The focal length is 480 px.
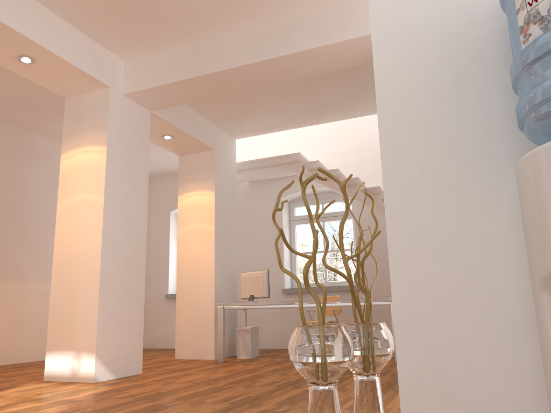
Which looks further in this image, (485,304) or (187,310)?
(187,310)

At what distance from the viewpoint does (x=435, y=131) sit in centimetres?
141

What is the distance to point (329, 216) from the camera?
28.1ft

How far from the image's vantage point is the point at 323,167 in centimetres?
760

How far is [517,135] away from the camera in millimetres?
1324

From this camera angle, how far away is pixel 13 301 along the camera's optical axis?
6700 millimetres

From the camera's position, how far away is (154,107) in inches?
221

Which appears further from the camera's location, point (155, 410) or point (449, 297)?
point (155, 410)

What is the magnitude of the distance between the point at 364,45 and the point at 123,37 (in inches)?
96.2

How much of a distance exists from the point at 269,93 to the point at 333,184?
2031 millimetres

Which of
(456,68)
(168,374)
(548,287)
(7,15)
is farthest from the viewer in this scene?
(168,374)

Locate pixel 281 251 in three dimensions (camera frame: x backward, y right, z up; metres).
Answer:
(-8.45, 0.10, -0.80)

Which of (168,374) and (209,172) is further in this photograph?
(209,172)

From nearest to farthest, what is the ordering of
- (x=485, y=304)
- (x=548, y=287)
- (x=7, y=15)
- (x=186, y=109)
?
(x=548, y=287) < (x=485, y=304) < (x=7, y=15) < (x=186, y=109)

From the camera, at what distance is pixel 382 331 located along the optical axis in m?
1.61

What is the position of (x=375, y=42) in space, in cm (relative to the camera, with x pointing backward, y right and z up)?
(-154, 32, 53)

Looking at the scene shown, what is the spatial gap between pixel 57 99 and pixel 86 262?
2641 millimetres

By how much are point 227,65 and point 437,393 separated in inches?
162

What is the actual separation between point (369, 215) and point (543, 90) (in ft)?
23.2

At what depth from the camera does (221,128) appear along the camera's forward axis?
24.1 feet

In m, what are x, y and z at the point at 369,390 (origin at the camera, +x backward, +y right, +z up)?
(-1.59, 0.31, -0.61)

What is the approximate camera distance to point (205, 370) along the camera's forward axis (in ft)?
17.1

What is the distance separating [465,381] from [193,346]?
5.79m
